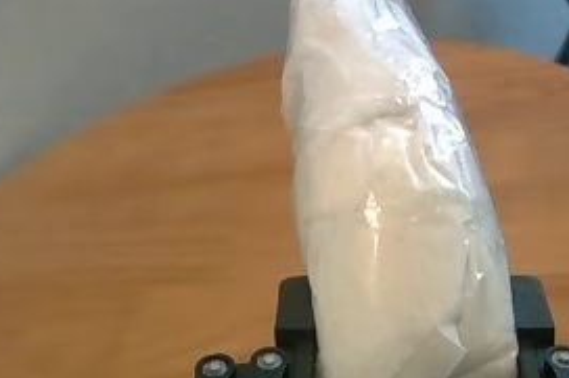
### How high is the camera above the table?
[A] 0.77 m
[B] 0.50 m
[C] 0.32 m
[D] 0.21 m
C

